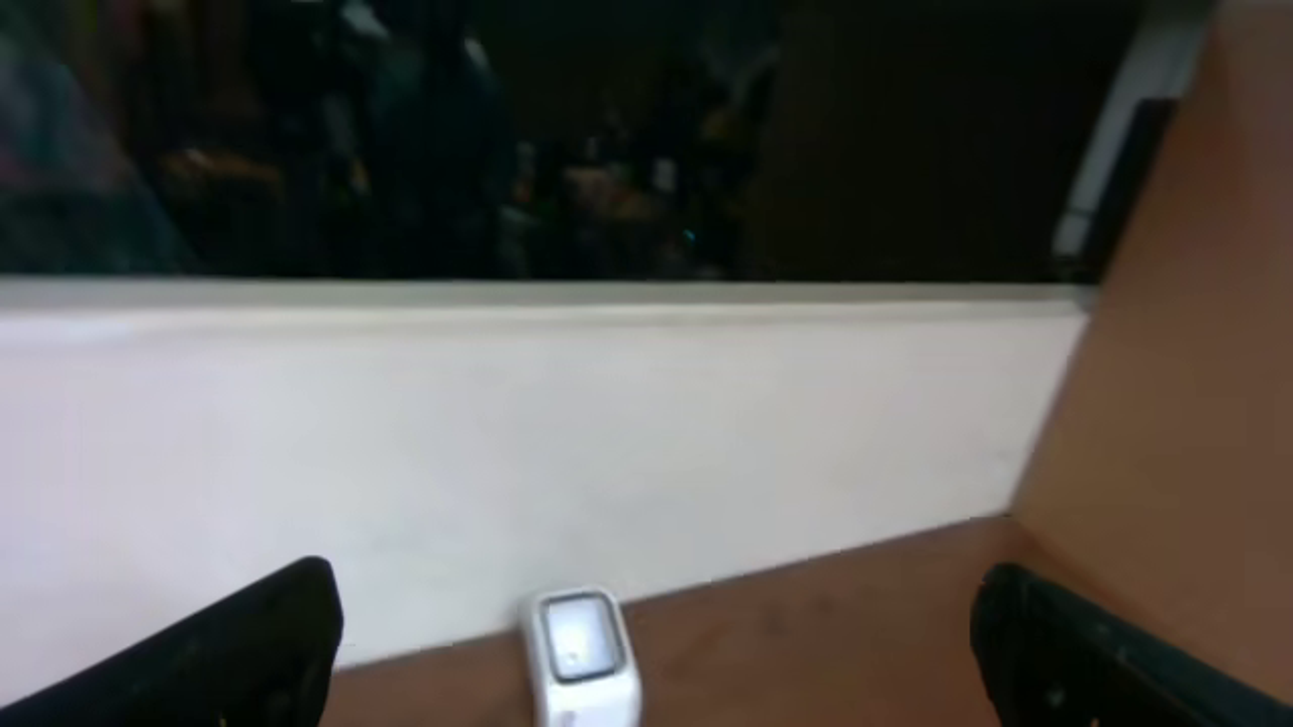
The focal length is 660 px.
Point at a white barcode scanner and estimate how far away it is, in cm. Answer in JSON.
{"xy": [586, 679], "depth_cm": 59.9}
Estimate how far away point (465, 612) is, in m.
0.69
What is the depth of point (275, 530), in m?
0.56
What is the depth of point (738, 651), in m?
0.74
